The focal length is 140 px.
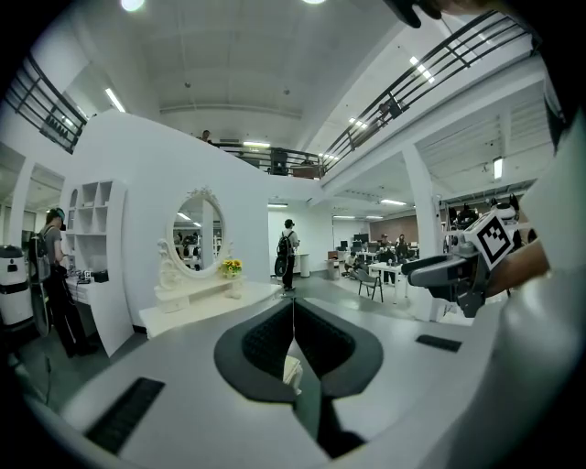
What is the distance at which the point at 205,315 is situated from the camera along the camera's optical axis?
597 mm

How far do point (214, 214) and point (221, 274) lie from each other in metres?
0.490

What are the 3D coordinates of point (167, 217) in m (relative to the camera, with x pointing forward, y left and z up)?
(0.693, 0.776, 0.090)

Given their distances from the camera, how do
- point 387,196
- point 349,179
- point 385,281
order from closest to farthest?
point 349,179 → point 385,281 → point 387,196

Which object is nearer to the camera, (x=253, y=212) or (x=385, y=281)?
(x=253, y=212)

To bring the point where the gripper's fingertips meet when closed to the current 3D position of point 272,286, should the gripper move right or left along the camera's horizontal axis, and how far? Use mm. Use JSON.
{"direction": "left", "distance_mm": 173}

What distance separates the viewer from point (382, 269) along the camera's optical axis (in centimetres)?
268.1

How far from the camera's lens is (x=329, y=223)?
493.9cm

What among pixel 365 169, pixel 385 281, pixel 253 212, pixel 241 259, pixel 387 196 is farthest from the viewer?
pixel 387 196

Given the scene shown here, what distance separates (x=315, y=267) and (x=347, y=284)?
4.153 feet

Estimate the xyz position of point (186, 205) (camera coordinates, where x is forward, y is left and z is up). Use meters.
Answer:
(0.815, 0.725, 0.181)

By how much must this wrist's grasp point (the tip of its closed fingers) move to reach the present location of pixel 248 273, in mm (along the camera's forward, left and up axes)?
(1182, 428, -351)

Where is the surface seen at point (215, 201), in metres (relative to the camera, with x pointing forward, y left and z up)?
(1.007, 0.601, 0.237)

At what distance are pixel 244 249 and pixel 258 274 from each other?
313 mm

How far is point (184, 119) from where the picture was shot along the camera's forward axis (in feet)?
10.312

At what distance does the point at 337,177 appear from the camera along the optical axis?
2996 millimetres

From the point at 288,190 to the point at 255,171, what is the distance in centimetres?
176.9

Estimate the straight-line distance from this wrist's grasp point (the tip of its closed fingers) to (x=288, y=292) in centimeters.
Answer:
307.4

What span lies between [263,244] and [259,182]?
28.64 inches

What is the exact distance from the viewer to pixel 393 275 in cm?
311.6

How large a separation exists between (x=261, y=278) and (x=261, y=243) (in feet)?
1.263

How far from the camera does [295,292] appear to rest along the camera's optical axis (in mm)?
2915

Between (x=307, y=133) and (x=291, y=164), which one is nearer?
(x=291, y=164)

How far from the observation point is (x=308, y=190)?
3425 millimetres

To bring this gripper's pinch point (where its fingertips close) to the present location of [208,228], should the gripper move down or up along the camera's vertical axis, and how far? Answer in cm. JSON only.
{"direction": "up", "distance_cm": 8.1}

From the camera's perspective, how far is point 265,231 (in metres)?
1.578

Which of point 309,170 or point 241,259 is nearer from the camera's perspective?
point 241,259
